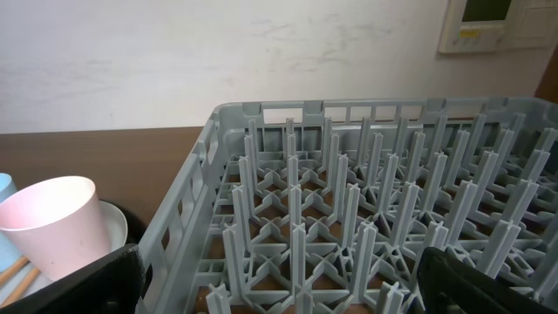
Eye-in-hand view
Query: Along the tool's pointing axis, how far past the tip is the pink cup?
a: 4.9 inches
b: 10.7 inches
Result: a
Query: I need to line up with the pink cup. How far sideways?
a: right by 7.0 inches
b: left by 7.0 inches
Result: b
